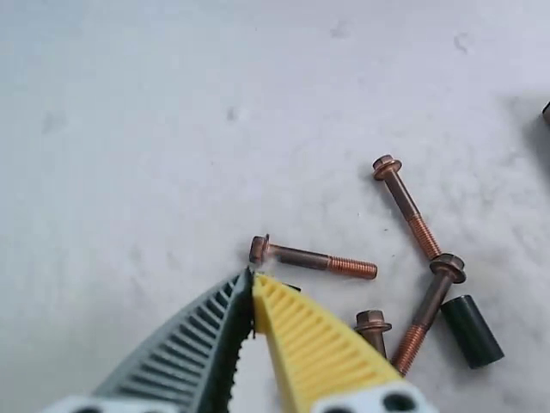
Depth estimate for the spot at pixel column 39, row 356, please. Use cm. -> 20.7
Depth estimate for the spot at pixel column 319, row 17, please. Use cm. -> 38.2
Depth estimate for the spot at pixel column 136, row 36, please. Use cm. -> 37.5
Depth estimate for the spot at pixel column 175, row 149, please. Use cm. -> 28.7
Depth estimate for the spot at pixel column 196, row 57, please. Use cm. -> 35.4
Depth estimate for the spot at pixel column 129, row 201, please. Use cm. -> 26.1
